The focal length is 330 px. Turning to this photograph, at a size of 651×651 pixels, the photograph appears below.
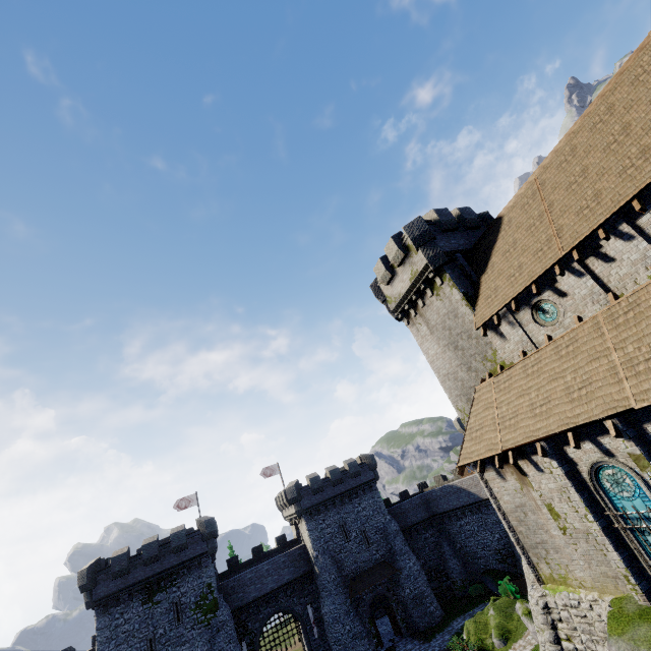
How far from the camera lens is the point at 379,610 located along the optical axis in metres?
40.2

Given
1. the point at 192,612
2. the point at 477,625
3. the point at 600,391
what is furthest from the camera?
the point at 192,612

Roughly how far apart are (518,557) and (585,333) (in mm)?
33657

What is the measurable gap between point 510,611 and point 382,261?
2790 centimetres

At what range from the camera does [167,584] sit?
30.7 metres

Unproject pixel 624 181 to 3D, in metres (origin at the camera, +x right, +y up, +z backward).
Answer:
(10.94, 5.28, -11.93)

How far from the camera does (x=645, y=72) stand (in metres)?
12.5

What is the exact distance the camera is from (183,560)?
31.6 m

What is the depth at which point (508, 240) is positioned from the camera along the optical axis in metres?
18.1

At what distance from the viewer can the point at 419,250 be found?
21.5 m

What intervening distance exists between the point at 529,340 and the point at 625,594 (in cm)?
1000

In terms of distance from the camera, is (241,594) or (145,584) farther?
(241,594)

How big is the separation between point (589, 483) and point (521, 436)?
260 centimetres

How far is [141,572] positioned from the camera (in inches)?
1200

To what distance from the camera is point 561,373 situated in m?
12.9

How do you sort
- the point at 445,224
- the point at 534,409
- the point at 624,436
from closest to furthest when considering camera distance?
the point at 624,436 < the point at 534,409 < the point at 445,224

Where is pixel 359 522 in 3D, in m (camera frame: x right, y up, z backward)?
(3.95, -22.79, -37.69)

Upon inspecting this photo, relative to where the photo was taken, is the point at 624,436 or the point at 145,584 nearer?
the point at 624,436

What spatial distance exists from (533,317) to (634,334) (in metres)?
5.36

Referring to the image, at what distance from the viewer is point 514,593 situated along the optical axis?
2652cm

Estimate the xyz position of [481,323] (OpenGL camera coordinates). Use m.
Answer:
(8.68, 0.08, -18.09)

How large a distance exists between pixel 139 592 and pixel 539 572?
3373cm
